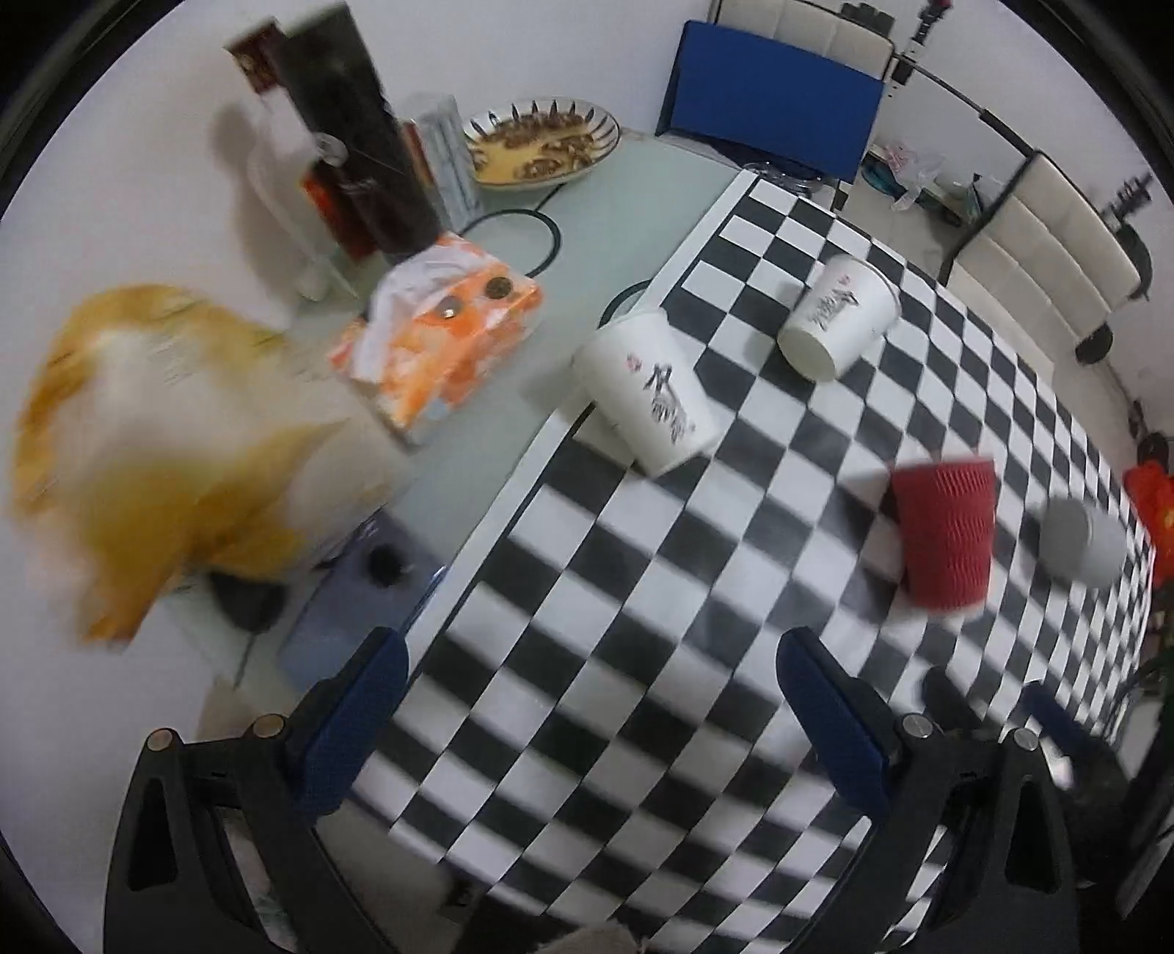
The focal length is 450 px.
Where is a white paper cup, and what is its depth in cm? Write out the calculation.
Pixel: (633, 369)
Edges: (610, 323), (680, 463)
Size in the image = √((680 - 610)² + (463 - 323)²) = 157 px
Physical size ≈ 9.7 cm
Depth = focal length · physical size / size in the image = 450 · 9.7 / 157 = 27.8 cm
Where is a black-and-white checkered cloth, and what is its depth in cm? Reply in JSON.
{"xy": [593, 740], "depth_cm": 27.6}
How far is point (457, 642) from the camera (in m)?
0.29
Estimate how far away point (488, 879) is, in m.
0.25
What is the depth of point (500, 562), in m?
0.30
